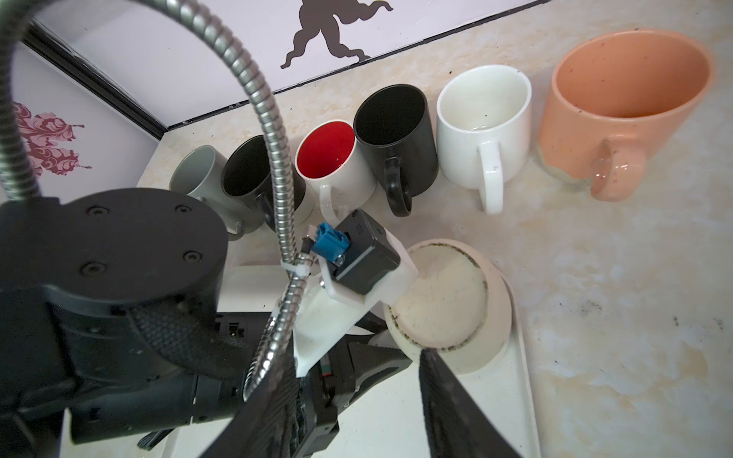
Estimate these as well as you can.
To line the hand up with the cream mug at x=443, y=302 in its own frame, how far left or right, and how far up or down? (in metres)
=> 0.061 m right, 0.037 m down.
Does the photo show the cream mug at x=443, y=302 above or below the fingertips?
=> Above.
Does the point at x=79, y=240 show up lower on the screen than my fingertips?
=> No.
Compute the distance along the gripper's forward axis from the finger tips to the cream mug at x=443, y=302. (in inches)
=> 2.6 in.
